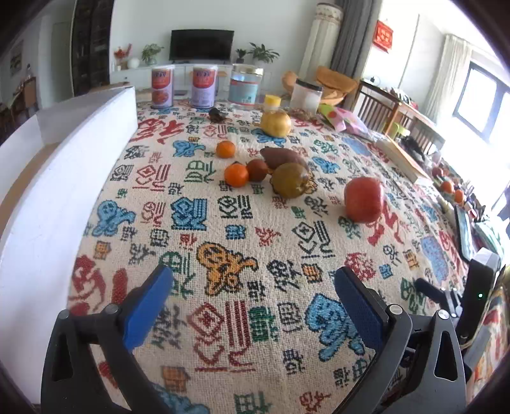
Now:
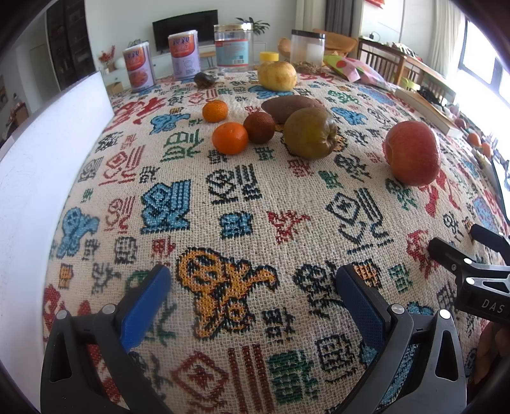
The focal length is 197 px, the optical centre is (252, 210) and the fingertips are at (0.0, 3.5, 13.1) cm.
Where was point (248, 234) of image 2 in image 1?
[242, 239]
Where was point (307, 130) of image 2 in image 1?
[288, 179]
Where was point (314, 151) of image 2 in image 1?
[290, 193]
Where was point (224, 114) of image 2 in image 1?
[232, 154]
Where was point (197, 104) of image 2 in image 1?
[211, 137]
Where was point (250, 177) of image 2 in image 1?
[246, 204]
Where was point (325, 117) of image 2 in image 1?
[301, 172]
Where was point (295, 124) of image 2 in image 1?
[281, 174]
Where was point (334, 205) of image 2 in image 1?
[297, 229]
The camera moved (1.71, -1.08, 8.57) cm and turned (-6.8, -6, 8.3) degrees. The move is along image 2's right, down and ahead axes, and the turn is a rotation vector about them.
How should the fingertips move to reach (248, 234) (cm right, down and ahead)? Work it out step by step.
Same point in image 1: (242, 239)
Lens distortion: small
Without the rotation = (242, 239) rotated by (6.8, 6, -8.3) degrees = (265, 215)
Disparity in y = 215 - 234 = -19 px
Pixels from centre = 215 - 210 = 5 px
Depth = (focal length * move down - pixels from centre * move ahead) / disparity = (197 * (-1.08) - 5 * 8.57) / (-19) = (-212.76 - 42.85) / (-19) = -255.61 / (-19) = 13.5 cm
Right of the camera = (x - centre x) * depth / focal length = (248 - 252) * 13.5 / 197 = -0.3 cm
Down from the camera = (y - centre y) * depth / focal length = (234 - 210) * 13.5 / 197 = 1.6 cm
From the fingertips = (right, down, depth) - fingertips = (-0.3, 1.6, 13.5) - (0.0, 3.5, 13.1) = (-0.3, -1.9, 0.4) cm
Would the fingertips close on that exact spot? maybe
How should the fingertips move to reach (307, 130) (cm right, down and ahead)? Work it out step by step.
Same point in image 1: (288, 179)
Lens distortion: too large to triangulate
Depth by eye: about 14.5 cm
Right of the camera: about 4.4 cm
Down from the camera: about -6.4 cm
From the fingertips = (right, down, depth) - fingertips = (4.4, -6.4, 14.5) - (0.0, 3.5, 13.1) = (4.4, -9.9, 1.4) cm
Would the fingertips close on that exact spot? no
